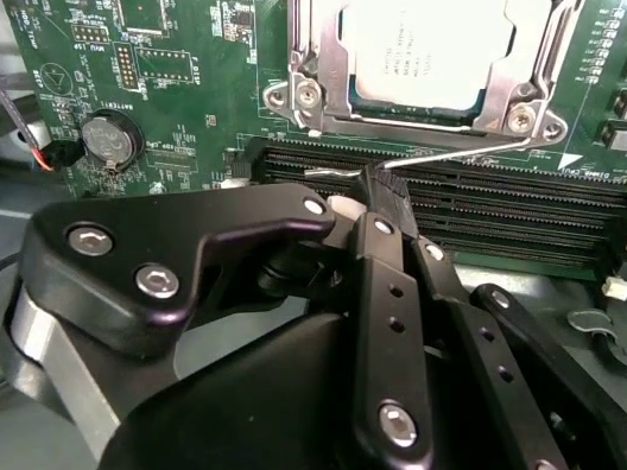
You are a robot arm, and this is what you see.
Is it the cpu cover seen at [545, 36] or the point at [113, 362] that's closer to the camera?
the point at [113, 362]
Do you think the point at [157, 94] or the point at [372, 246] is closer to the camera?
the point at [372, 246]
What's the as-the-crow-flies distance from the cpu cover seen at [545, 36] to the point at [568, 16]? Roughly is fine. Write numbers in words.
seven millimetres
